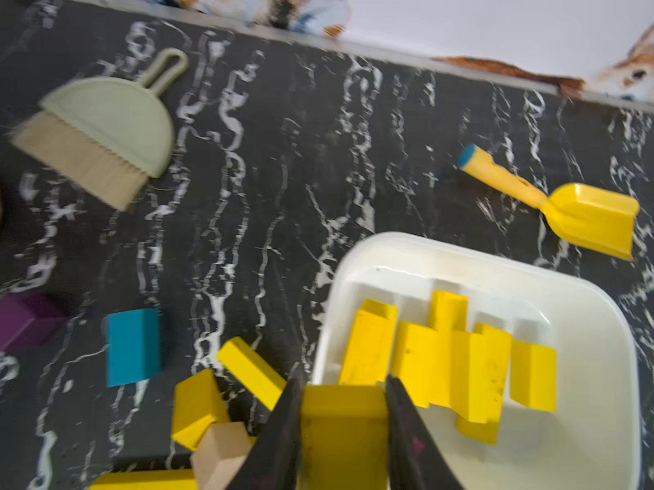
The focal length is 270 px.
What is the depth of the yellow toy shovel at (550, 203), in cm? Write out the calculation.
Real size: about 17.0 cm
Endpoints: (479, 180), (633, 231)
Size in the image = sqrt((633 - 479)^2 + (231 - 180)^2) = 162 px
Depth = focal length * real size / size in the image = 270 * 17.0 / 162 = 28.3 cm
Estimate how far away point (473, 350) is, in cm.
21.5
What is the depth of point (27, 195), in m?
0.24
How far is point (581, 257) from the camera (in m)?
0.30
